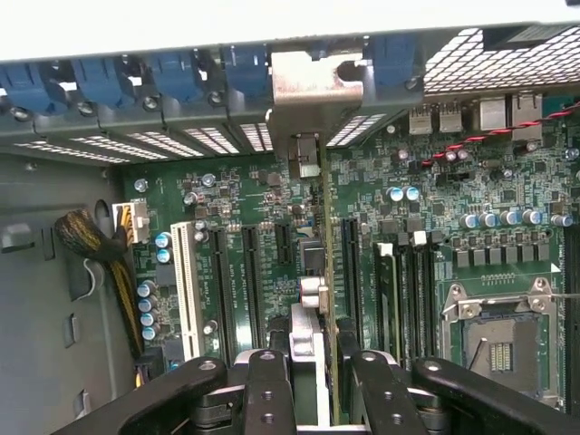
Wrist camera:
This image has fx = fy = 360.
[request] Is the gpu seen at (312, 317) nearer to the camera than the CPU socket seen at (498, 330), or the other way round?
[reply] gpu
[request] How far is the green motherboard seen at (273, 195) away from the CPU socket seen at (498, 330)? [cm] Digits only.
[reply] 17.0
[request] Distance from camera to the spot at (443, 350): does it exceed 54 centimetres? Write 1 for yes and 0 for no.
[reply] 0
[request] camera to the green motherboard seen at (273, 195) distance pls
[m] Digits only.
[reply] 0.221
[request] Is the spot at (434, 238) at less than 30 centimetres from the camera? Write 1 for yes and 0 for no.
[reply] 1
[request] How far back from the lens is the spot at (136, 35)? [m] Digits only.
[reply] 0.068
